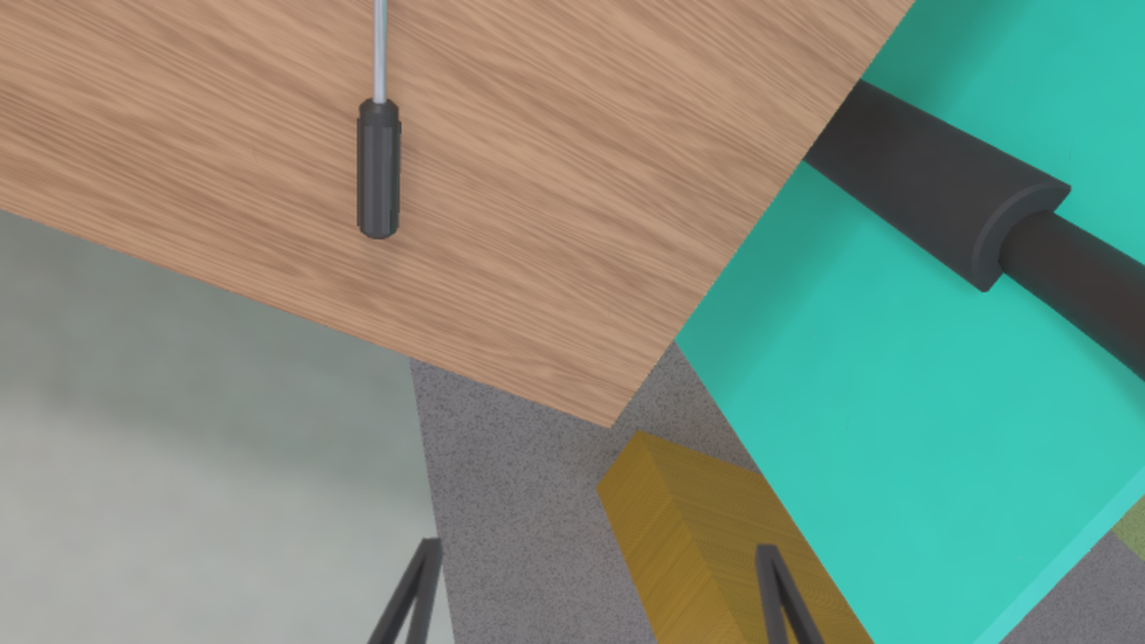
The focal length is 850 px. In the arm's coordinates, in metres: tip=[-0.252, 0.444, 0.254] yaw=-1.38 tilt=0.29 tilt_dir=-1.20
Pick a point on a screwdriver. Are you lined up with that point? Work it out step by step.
Screwdriver: pixel (379, 124)
Spot straight below the gripper: (414, 55)
Offset right in the picture ≈ -0.021 m
Offset up in the picture ≈ -0.028 m
Picture right, in the arm's axes = (cos(yaw), sin(yaw)) = (cos(-1.38), sin(-1.38)) = (0.190, -0.982)
Picture up, in the arm's axes = (-sin(yaw), cos(yaw)) = (0.982, 0.190)
Move = offset right × picture right + offset up × picture up = -0.021 × (0.190, -0.982) + (-0.028) × (0.982, 0.190) = (-0.031, 0.015) m
Goal = tip + move = (-0.252, 0.444) + (-0.031, 0.015) = (-0.283, 0.459) m
Distance to move = √((-0.031)² + 0.015²) = 0.034 m
Lined up (within 0.02 m)? 0.034 ≥ 0.02, so no
